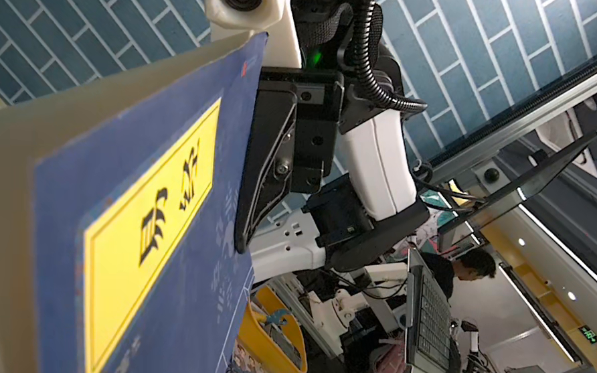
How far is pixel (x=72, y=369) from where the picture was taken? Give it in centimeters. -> Approx. 6.6 centimeters
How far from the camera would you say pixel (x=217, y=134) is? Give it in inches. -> Approx. 5.5 inches
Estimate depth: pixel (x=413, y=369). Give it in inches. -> Approx. 28.9 inches
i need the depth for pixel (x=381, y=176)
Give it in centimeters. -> Approx. 43.7 centimeters
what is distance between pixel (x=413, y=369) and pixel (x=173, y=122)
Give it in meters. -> Approx. 0.721 meters
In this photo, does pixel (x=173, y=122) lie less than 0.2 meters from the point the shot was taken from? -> Yes
